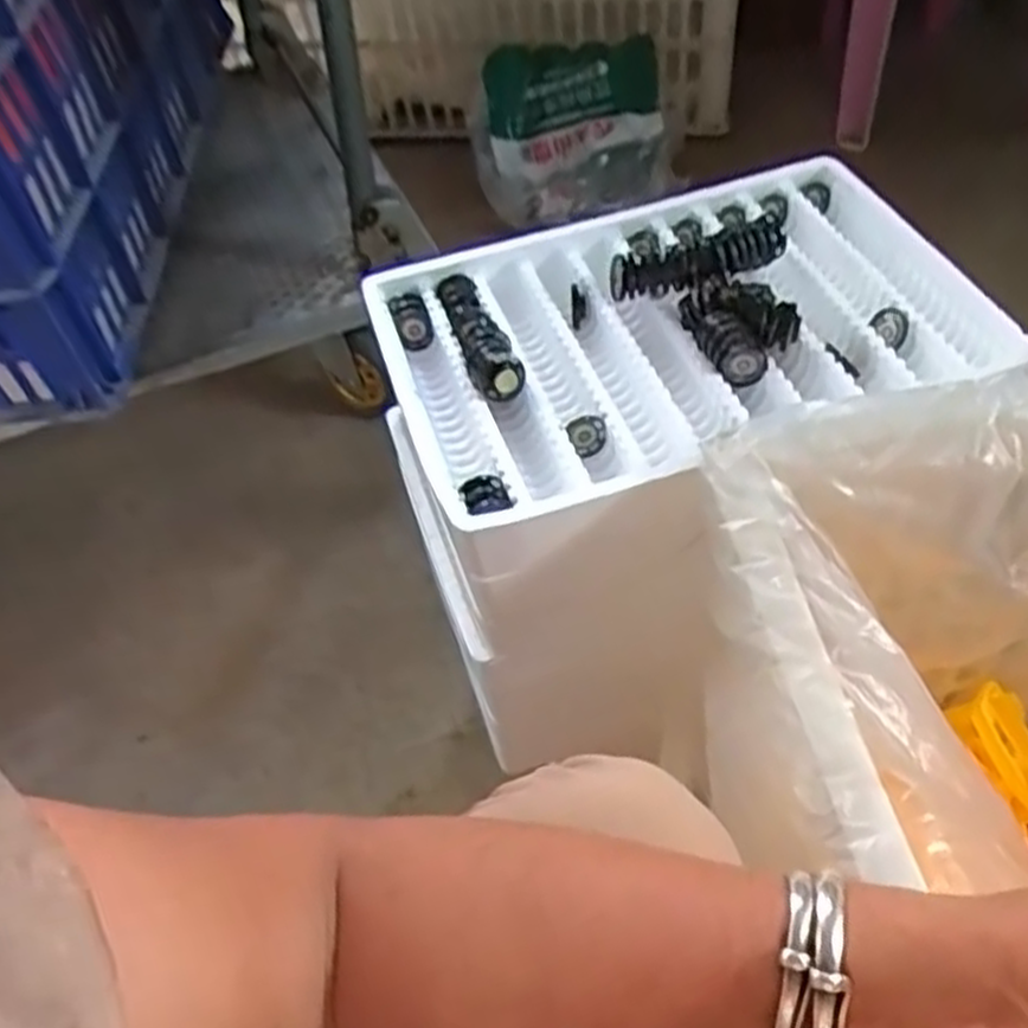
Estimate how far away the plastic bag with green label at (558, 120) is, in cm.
122.3
